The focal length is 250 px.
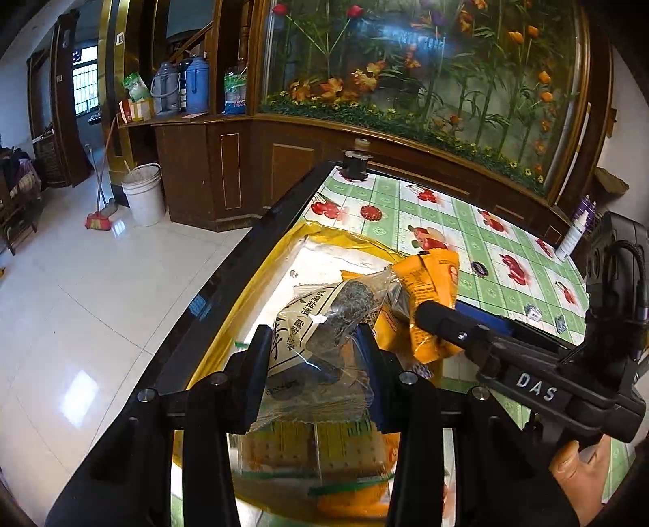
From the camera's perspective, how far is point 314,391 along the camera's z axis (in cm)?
9.7

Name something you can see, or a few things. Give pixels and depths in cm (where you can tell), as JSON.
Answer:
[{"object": "cracker packs", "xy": [312, 446], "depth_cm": 13.3}, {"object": "orange packet", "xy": [430, 292], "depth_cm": 15.4}, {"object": "clear bag", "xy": [325, 324]}, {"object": "yellow tray", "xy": [227, 324], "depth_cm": 19.2}]

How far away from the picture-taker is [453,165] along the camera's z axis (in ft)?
3.394

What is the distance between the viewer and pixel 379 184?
54.4 cm

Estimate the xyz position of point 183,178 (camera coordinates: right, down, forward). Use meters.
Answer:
(-0.781, -0.528, 1.304)

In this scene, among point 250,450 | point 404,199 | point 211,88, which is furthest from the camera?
point 211,88

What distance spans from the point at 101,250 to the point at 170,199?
25.33 inches

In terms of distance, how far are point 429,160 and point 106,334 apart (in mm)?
1820

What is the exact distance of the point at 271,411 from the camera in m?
0.098

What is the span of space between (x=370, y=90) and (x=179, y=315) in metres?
1.422

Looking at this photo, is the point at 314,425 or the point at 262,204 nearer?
the point at 314,425

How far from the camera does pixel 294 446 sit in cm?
13.2

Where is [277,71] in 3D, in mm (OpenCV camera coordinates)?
(-186, -1027, 1020)

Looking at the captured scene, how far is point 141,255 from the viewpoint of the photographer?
4.275ft

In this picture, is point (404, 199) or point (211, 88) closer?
point (404, 199)

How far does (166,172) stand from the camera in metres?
1.300

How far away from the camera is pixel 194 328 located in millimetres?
233

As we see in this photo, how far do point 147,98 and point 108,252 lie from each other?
1054mm
